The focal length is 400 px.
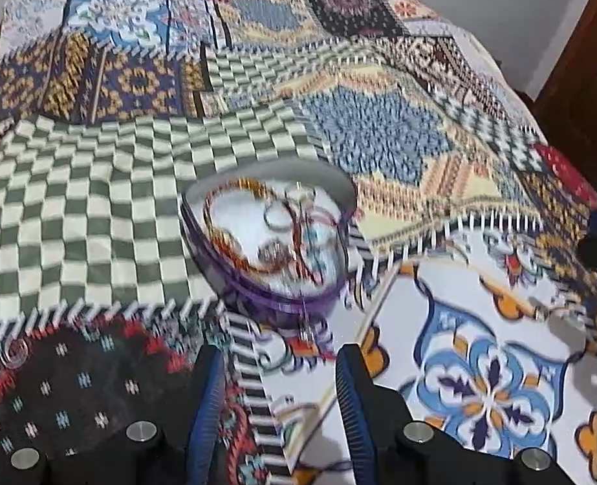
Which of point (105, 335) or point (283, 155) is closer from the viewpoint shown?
point (105, 335)

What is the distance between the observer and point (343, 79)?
1.222ft

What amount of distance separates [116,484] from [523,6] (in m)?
2.133

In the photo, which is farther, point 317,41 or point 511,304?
point 317,41

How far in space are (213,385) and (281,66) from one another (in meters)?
0.404

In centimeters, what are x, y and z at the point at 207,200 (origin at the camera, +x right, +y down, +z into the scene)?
(-5.0, -2.3, 21.3)

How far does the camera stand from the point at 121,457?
64mm

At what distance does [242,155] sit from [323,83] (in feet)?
0.450

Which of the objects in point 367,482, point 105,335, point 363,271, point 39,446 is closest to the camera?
point 367,482

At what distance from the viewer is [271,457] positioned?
0.501 feet

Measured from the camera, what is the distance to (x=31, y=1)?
0.343 m

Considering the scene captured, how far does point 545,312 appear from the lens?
19.7cm

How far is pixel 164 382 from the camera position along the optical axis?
171mm

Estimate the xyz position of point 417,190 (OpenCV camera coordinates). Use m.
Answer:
(0.085, -0.038, 0.274)

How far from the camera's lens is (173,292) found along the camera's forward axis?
21.2 centimetres

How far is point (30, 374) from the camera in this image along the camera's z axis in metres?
0.157

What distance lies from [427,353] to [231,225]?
0.118m

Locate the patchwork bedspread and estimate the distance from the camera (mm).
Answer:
(74, 203), 213 mm

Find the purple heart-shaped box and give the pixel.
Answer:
[274, 244]
